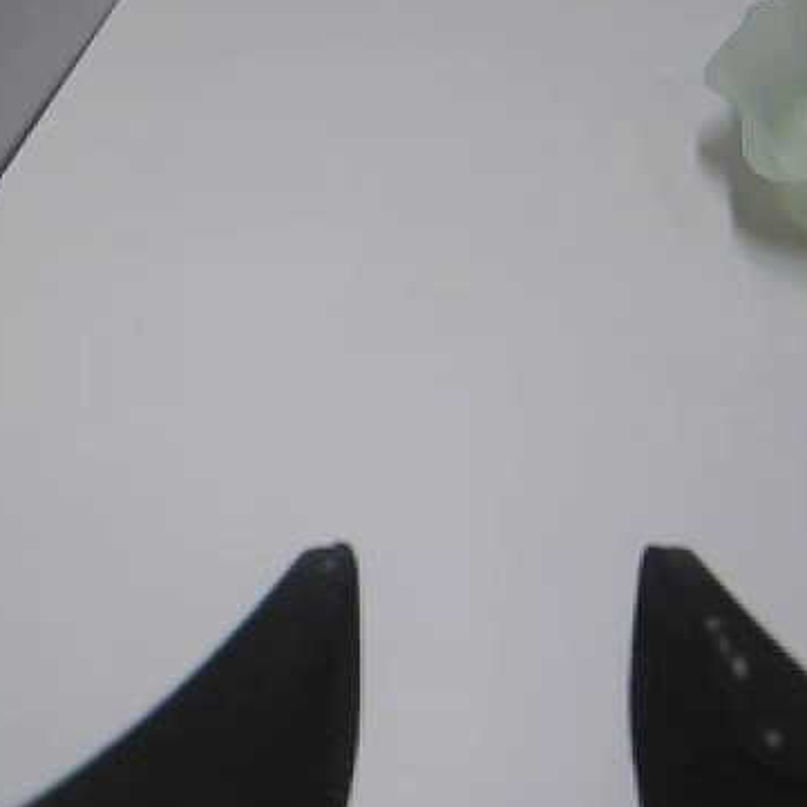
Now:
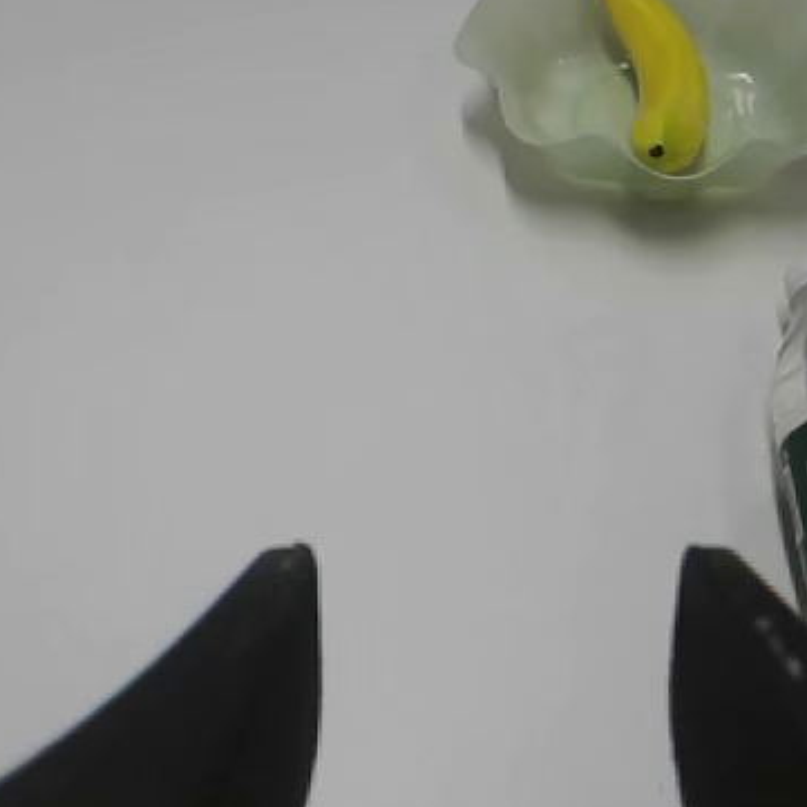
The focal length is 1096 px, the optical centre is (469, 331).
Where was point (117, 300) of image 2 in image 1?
[341, 270]
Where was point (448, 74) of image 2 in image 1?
[688, 99]
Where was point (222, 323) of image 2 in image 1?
[434, 307]
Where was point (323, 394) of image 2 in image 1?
[519, 393]
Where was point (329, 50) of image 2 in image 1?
[576, 61]
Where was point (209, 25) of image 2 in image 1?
[464, 23]
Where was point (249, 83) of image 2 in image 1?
[494, 83]
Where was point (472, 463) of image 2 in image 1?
[656, 489]
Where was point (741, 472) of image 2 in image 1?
out of view
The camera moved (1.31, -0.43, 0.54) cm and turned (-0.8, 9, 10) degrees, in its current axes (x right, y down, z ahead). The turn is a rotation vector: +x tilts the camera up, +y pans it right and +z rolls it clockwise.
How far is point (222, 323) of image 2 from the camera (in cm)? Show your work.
In image 1: (434, 307)
Lens distortion: small
Without the rotation = (434, 307) rotated by (0.8, -9, -10) degrees = (255, 313)
Parallax in x = 255 - 222 = 33 px
Pixels from centre = 255 - 469 = -214 px
Depth = (focal length × move right - pixels from centre × move ahead) / parallax = (1096 × 1.31 - (-214) × 0.54) / 33 = (1435.76 - (-115.56)) / 33 = 1551.32 / 33 = 47.0 cm
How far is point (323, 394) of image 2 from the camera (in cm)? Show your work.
In image 1: (519, 393)
Lens distortion: small
Without the rotation = (519, 393) rotated by (0.8, -9, -10) degrees = (356, 383)
Parallax in x = 356 - 323 = 33 px
Pixels from centre = 356 - 469 = -113 px
Depth = (focal length × move right - pixels from centre × move ahead) / parallax = (1096 × 1.31 - (-113) × 0.54) / 33 = (1435.76 - (-61.02)) / 33 = 1496.78 / 33 = 45.4 cm
